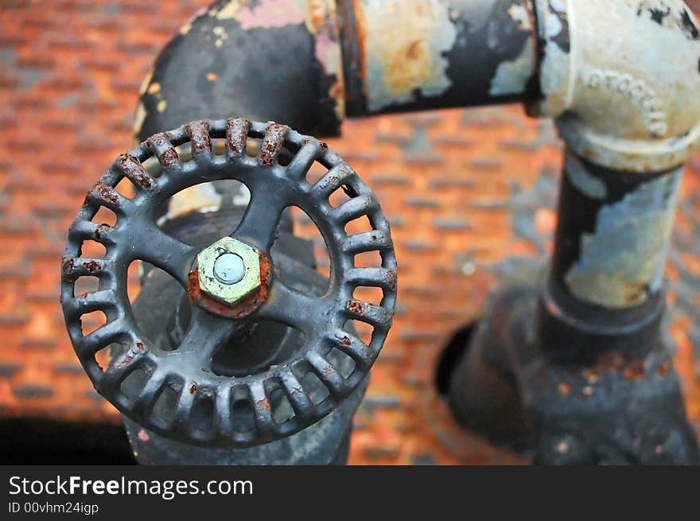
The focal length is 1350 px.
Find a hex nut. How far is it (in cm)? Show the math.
Pixel: (222, 287)
Endpoints: (219, 301), (238, 240)
Apparent span = √((238 − 219)² + (301 − 240)²) = 64 px
True span ≈ 1.8 cm
Distance from the camera = focal length × true span ÷ apparent span = 1350 × 1.8 ÷ 64 = 38.0 cm
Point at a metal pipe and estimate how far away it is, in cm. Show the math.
Pixel: (607, 262)
Endpoints: (589, 362), (624, 173)
Apparent span = √((624 − 589)² + (362 − 173)²) = 192 px
True span ≈ 8.6 cm
Distance from the camera = focal length × true span ÷ apparent span = 1350 × 8.6 ÷ 192 = 60.5 cm
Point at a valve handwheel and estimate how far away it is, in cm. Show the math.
Pixel: (228, 282)
Endpoints: (99, 390), (357, 177)
Apparent span = √((357 − 99)² + (390 − 177)²) = 335 px
True span ≈ 9.7 cm
Distance from the camera = focal length × true span ÷ apparent span = 1350 × 9.7 ÷ 335 = 39.1 cm
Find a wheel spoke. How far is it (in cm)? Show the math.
Pixel: (296, 309)
Endpoints: (267, 300), (327, 319)
Apparent span = √((327 − 267)² + (319 − 300)²) = 63 px
True span ≈ 1.8 cm
Distance from the camera = focal length × true span ÷ apparent span = 1350 × 1.8 ÷ 63 = 38.6 cm
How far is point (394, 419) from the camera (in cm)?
77.9
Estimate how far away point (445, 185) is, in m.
0.874
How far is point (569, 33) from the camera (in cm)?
52.2
